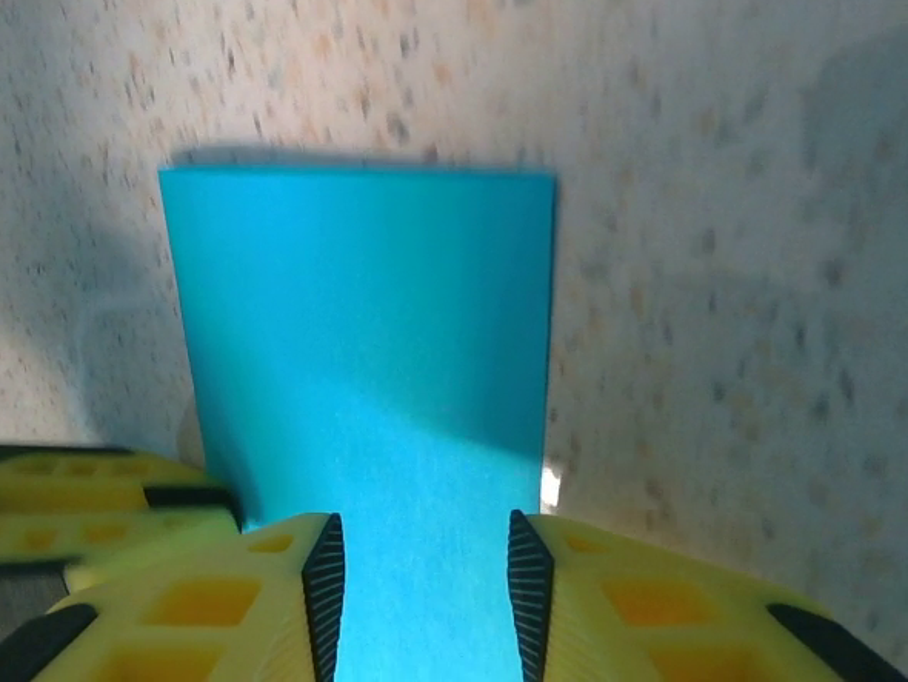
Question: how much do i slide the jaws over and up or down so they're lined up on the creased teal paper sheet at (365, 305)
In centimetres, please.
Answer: Left by 1.1cm and up by 2.4cm

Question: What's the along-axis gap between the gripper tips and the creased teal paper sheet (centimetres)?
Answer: Approximately 3.4cm

